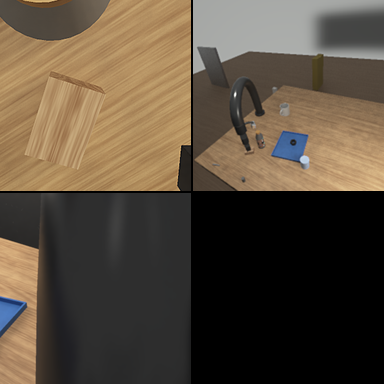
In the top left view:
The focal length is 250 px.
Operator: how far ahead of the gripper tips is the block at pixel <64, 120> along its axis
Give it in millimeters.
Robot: 54 mm
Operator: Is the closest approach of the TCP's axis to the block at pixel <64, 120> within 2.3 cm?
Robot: yep
